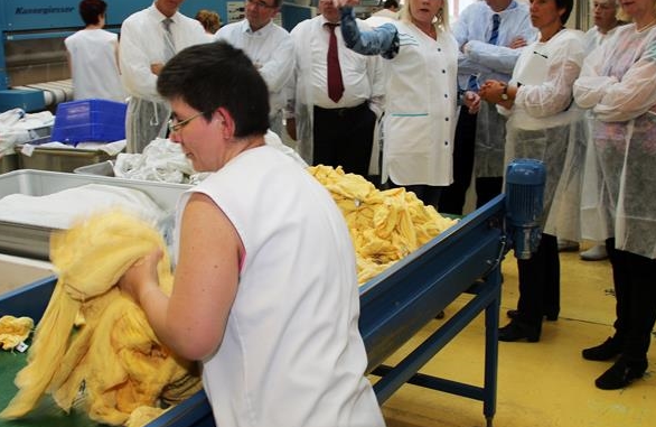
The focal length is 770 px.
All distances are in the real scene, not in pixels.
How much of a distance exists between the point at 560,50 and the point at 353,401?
220cm

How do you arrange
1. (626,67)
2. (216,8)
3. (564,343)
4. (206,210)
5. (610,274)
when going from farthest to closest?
(216,8)
(610,274)
(564,343)
(626,67)
(206,210)

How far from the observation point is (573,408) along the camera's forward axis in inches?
113

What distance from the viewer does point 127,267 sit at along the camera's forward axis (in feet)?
4.72

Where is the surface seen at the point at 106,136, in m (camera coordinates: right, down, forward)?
(-1.24, -0.43, 4.31)

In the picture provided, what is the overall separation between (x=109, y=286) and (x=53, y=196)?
1.36 metres

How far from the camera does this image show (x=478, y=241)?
2.42 meters

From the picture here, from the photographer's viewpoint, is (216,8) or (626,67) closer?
(626,67)

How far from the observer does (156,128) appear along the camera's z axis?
4.30 m

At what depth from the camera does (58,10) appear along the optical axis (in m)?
5.49

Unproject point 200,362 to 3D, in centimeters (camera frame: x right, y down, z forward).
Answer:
(-24, 29, 147)

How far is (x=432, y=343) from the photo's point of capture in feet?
7.33

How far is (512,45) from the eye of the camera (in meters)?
4.03

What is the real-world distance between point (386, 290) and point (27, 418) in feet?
2.74

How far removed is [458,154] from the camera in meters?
4.14

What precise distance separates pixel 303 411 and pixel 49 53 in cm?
506

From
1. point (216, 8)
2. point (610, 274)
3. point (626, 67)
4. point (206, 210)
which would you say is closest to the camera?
point (206, 210)

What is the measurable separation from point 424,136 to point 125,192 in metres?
1.55

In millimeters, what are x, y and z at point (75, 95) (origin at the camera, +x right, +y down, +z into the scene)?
(-1767, -822, 5398)

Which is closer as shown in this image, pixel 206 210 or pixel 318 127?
pixel 206 210

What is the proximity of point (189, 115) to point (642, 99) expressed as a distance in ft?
6.36

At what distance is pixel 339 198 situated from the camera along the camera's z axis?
2530 mm

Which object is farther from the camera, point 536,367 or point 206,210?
point 536,367
